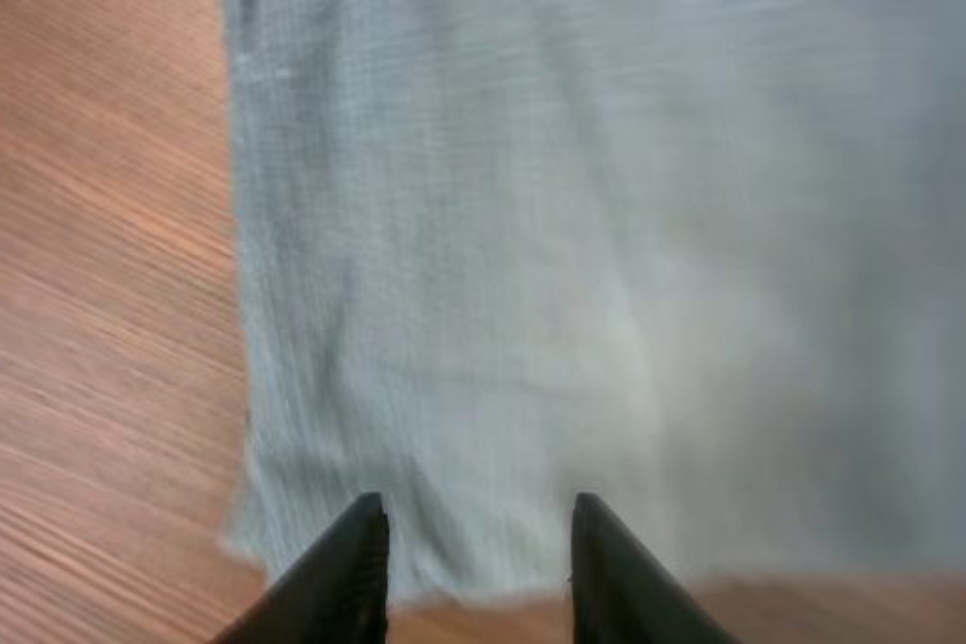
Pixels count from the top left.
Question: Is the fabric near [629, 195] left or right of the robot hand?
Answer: right

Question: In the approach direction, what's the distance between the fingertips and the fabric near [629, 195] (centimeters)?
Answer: 13.1

